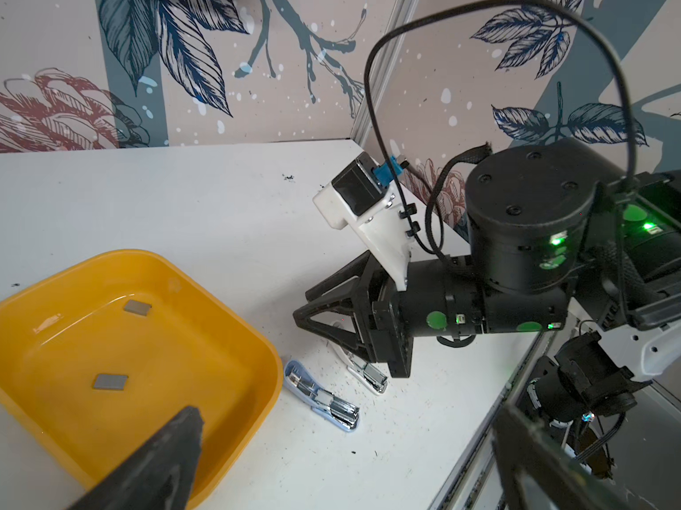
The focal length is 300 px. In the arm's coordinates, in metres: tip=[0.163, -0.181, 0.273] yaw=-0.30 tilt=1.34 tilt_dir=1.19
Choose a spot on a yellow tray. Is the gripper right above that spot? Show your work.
Yellow tray: pixel (59, 335)
Where the gripper would land: below the image
Error right in the image ≈ -0.223 m
Error up in the image ≈ 0.146 m
Image right, in the arm's axes = (cos(yaw), sin(yaw)) = (cos(-0.30), sin(-0.30)) = (0.955, -0.296)
Image up, in the arm's axes = (-sin(yaw), cos(yaw)) = (0.296, 0.955)
Move = error right * image right + error up * image up = -0.223 * (0.955, -0.296) + 0.146 * (0.296, 0.955) = (-0.170, 0.205) m
Target = tip + move = (0.163, -0.181) + (-0.170, 0.205) = (-0.007, 0.024) m
Distance to move = sqrt((-0.170)^2 + 0.205^2) = 0.266 m
Lined up (within 0.02 m)? 0.266 >= 0.02, so no
